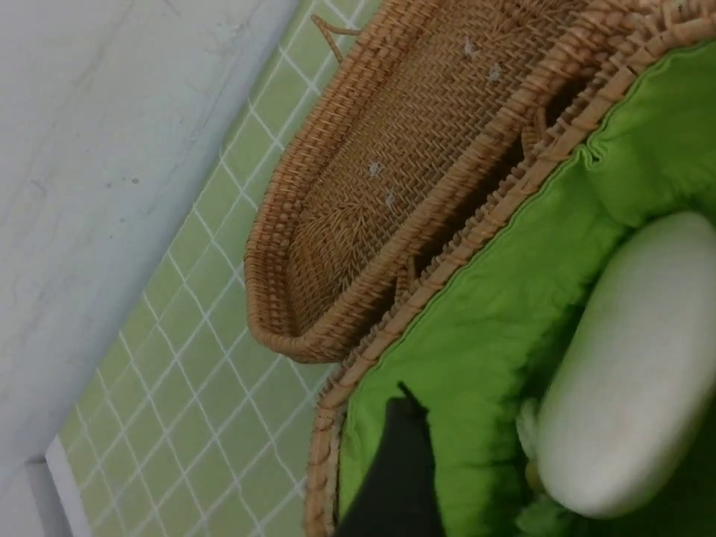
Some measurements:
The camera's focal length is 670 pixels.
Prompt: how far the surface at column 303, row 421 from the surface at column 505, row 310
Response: 212 mm.

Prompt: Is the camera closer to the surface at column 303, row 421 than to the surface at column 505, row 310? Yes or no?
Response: No.

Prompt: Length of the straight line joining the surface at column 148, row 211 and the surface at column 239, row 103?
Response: 106 mm.

